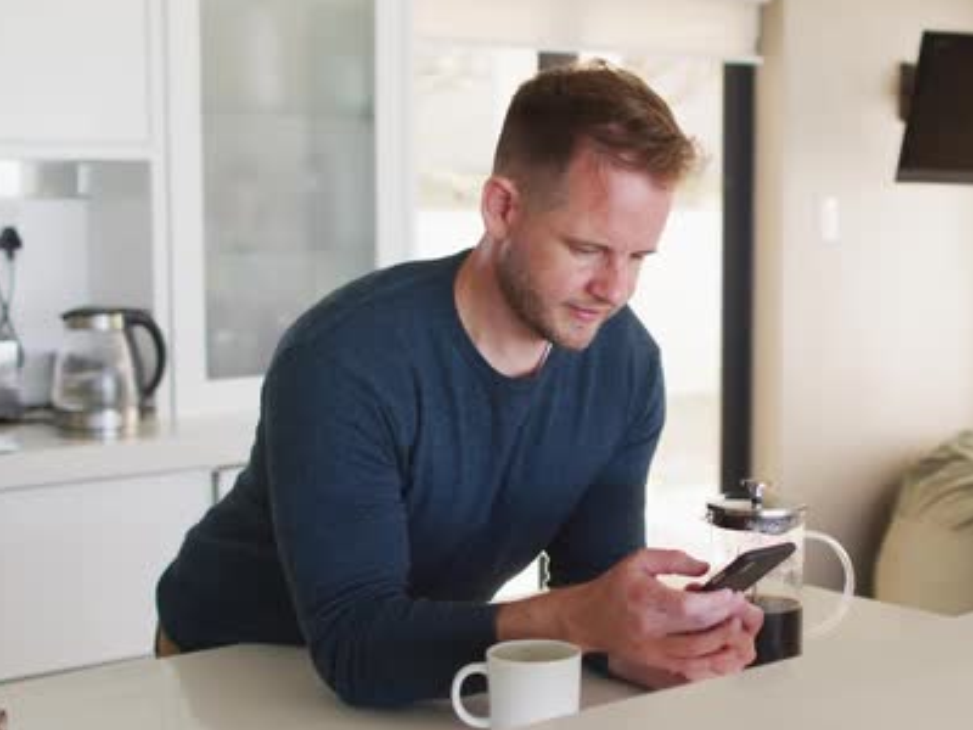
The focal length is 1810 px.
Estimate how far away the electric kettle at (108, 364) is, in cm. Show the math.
Edges: (108, 306), (108, 438)
Actual span ≈ 25.6 cm
Span in pixels = 438 − 306 = 132 px
Depth = focal length × actual span ÷ span in pixels = 1810 × 25.6 ÷ 132 = 351.0 cm
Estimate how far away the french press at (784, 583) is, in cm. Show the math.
Edges: (748, 480), (813, 638)
Actual span ≈ 16.4 cm
Span in pixels = √((813 − 748)² + (638 − 480)²) = 171 px
Depth = focal length × actual span ÷ span in pixels = 1810 × 16.4 ÷ 171 = 173.6 cm
